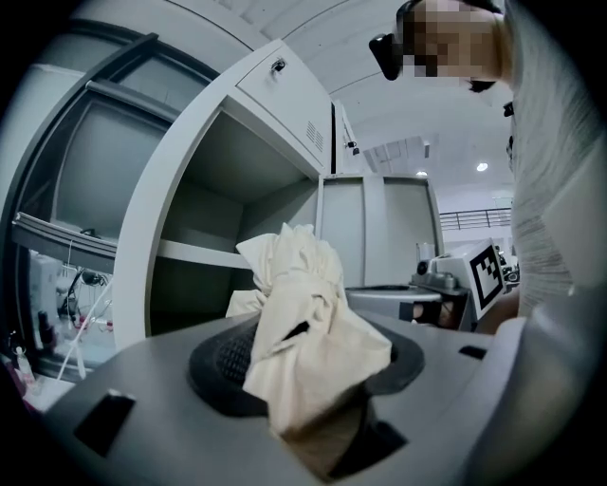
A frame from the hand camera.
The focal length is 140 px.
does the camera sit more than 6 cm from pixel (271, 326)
yes
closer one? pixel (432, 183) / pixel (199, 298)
pixel (432, 183)
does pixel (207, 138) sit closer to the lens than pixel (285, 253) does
no
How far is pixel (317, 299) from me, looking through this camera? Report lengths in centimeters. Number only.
10.0
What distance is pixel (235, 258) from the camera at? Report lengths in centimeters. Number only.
19.8
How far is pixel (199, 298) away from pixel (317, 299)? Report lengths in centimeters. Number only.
49.4
